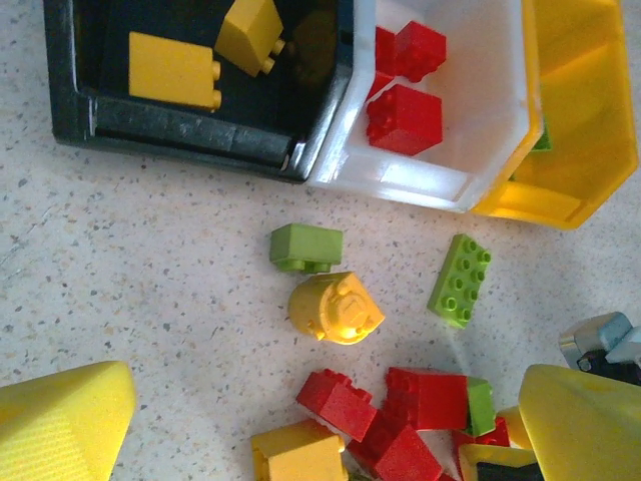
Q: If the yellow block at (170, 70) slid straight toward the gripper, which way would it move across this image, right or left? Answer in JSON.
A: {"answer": "right"}
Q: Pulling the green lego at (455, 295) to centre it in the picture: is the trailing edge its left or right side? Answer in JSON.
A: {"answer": "right"}
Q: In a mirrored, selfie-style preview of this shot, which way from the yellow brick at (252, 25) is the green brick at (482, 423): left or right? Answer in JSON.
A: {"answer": "left"}
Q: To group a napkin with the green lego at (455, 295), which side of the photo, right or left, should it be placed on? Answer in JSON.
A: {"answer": "right"}
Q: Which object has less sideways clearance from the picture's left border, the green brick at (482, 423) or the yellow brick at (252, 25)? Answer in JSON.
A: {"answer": "the yellow brick"}
